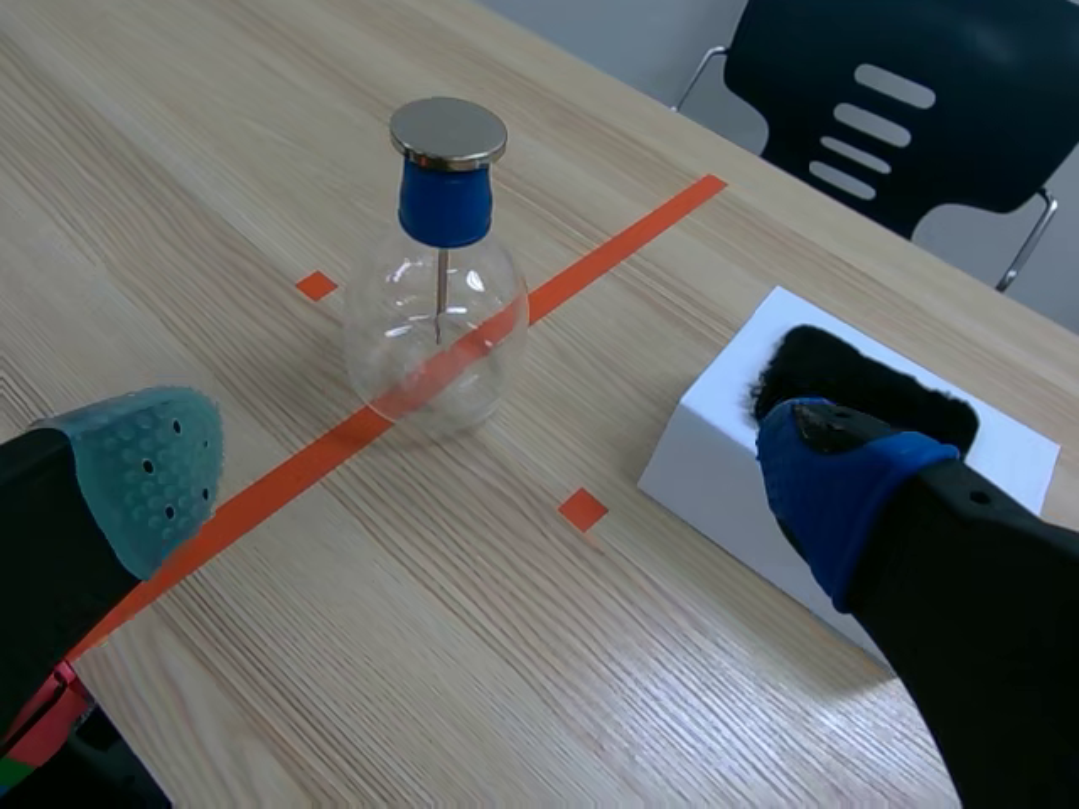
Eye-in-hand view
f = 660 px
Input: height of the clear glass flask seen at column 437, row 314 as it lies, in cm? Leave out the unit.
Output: 15.5
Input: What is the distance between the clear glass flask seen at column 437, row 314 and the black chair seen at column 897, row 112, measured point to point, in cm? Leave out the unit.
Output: 88.1
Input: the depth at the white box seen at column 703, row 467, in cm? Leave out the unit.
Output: 30.9
